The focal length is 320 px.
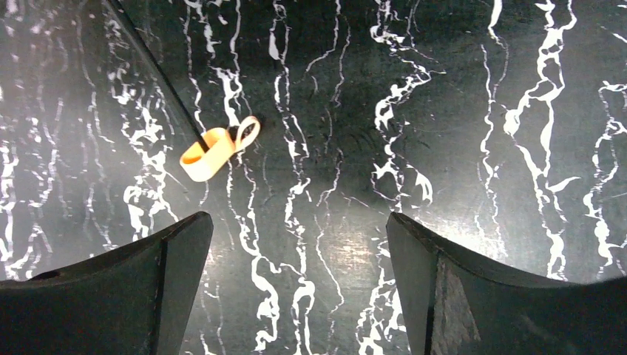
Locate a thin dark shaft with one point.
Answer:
[160, 82]

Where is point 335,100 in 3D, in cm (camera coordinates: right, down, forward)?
(2.0, -7.6, 30.1)

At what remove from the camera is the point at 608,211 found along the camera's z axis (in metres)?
0.253

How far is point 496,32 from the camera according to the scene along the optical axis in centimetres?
26.7

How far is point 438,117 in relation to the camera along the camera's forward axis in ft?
0.921

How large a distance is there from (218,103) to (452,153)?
0.759 feet

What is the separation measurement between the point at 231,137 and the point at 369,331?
9.18 inches

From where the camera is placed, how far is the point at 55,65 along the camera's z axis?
0.377 m

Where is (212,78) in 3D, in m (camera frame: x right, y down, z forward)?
(-0.105, -0.105, 0.330)

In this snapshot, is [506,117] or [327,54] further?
[327,54]

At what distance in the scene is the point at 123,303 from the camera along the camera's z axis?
8.1cm

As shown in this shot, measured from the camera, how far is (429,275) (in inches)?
3.82

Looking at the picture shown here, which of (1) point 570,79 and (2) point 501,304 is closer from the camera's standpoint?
(2) point 501,304

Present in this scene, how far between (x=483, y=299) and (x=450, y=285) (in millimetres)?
15

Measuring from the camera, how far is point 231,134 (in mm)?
328

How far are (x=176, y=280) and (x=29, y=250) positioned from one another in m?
0.426

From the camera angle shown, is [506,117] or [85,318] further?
[506,117]

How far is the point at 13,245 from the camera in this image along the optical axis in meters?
0.404
